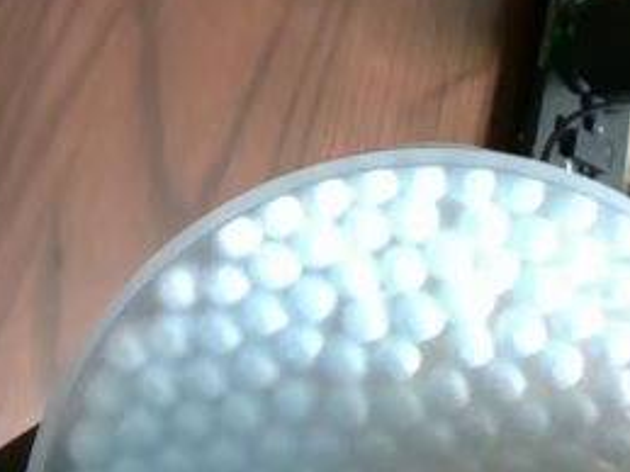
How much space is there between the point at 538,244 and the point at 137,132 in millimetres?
278

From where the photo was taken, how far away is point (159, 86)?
1.124ft

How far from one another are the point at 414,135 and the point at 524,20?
0.113m

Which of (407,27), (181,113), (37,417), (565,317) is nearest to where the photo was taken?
(565,317)

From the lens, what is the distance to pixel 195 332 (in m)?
0.083

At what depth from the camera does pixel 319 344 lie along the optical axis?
0.081 metres

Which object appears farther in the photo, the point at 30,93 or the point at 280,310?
the point at 30,93

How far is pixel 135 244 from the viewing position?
332 millimetres

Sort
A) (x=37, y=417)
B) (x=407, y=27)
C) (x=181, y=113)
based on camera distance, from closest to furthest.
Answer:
(x=37, y=417) → (x=181, y=113) → (x=407, y=27)

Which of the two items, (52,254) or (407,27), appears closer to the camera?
(52,254)

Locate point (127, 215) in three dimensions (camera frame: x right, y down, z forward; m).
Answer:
(-0.073, -0.009, 0.332)

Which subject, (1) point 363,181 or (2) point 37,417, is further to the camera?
(2) point 37,417

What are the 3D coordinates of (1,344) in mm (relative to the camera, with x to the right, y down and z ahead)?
(-111, 38, 308)

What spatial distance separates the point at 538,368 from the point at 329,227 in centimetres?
2.5

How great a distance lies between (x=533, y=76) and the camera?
0.426m

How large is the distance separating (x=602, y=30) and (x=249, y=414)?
361 millimetres

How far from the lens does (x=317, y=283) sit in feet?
0.266

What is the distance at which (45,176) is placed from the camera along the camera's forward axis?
12.57 inches

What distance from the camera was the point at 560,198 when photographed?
0.261ft

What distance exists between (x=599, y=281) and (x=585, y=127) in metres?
0.370

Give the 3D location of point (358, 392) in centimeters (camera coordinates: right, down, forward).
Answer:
(0.5, 1.5, 8.0)

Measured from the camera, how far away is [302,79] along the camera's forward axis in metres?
0.374

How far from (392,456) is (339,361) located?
0.42 inches
